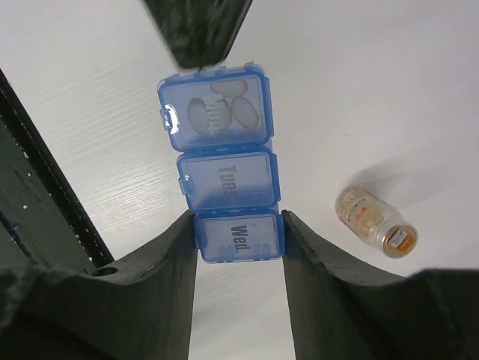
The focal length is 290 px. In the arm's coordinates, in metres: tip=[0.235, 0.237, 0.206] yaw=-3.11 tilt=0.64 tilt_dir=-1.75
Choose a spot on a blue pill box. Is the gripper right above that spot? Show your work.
Blue pill box: at (225, 181)
Spot straight below the gripper: (240, 215)
Error right in the picture ≈ -0.010 m
Error up in the picture ≈ 0.024 m
Picture right, in the arm's axes = (cos(yaw), sin(yaw)) = (cos(-3.11), sin(-3.11)) = (-1.000, -0.032)
Picture up, in the arm's axes = (-sin(yaw), cos(yaw)) = (0.032, -1.000)
Move = error right × picture right + error up × picture up = -0.010 × (-1.000, -0.032) + 0.024 × (0.032, -1.000) = (0.011, -0.024) m
Target = tip + move = (0.235, 0.237) + (0.011, -0.024) = (0.246, 0.213) m
Distance to move = √(0.011² + (-0.024)²) = 0.026 m
Lined up (within 0.02 m)? 0.026 ≥ 0.02, so no
